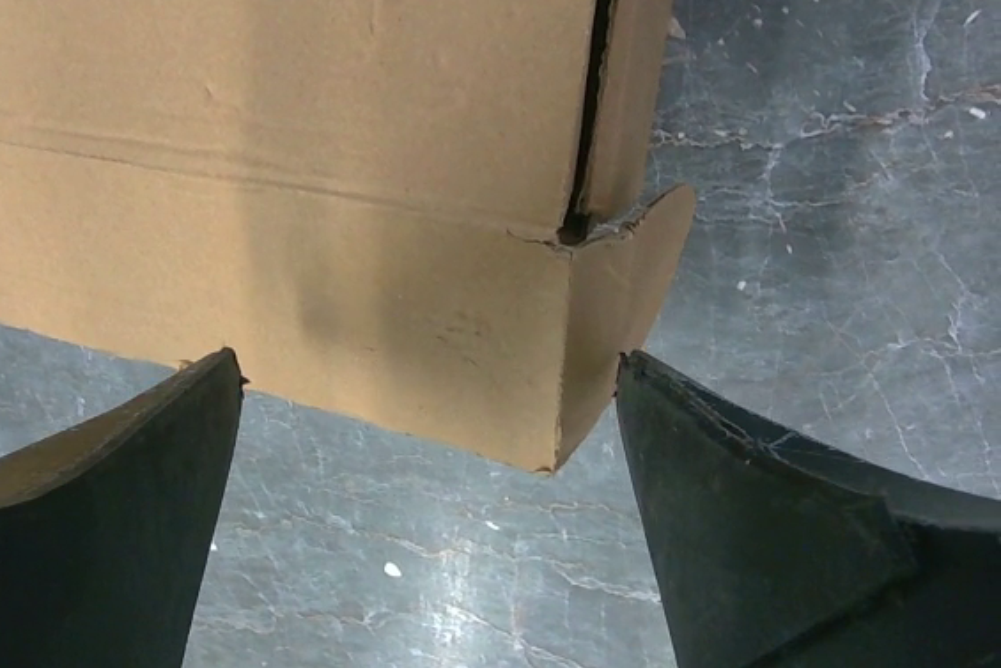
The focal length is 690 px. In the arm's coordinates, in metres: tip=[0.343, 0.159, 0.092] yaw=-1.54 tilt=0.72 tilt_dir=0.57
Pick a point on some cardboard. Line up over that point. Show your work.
Cardboard: at (282, 112)
Spot straight below the gripper: (431, 363)
Gap right in the image ≈ -0.033 m
Gap up in the image ≈ 0.053 m
Image right, in the arm's axes = (cos(yaw), sin(yaw)) = (cos(-1.54), sin(-1.54)) = (0.031, -1.000)
Image up, in the arm's axes = (-sin(yaw), cos(yaw)) = (1.000, 0.031)
Move = gap right * image right + gap up * image up = -0.033 * (0.031, -1.000) + 0.053 * (1.000, 0.031) = (0.052, 0.035) m
Target = tip + move = (0.343, 0.159) + (0.052, 0.035) = (0.395, 0.194) m
Distance to move = sqrt(0.052^2 + 0.035^2) = 0.063 m
Lined up before moving (within 0.02 m)? 0.063 >= 0.02, so no
